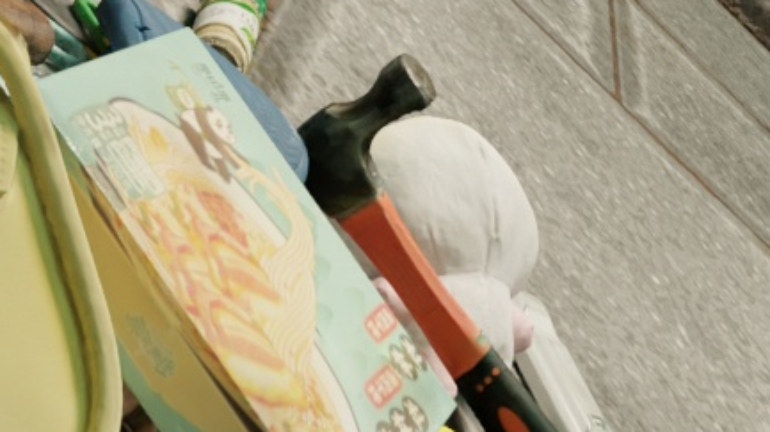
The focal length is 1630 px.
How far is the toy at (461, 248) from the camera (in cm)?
91.4
